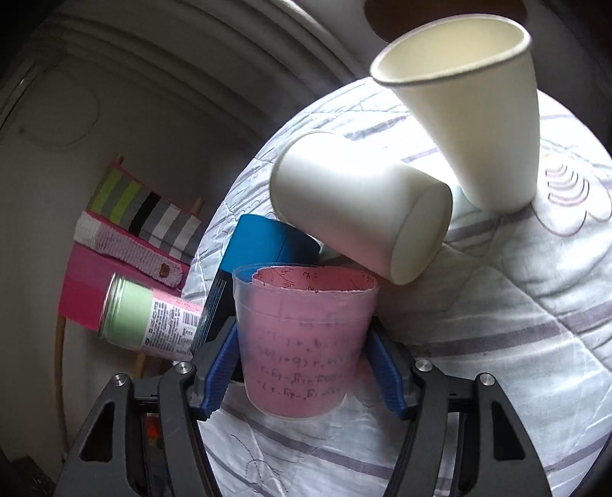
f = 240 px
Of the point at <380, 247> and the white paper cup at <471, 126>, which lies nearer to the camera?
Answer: The white paper cup at <471, 126>.
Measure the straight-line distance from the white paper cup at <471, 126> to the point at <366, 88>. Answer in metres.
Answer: 0.243 metres.
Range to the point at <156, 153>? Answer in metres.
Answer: 1.008 metres.
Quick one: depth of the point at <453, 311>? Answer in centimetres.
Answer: 9.4 centimetres.
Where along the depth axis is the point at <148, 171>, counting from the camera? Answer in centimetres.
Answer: 99.9 centimetres.
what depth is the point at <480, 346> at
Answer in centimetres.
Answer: 7.7 centimetres.
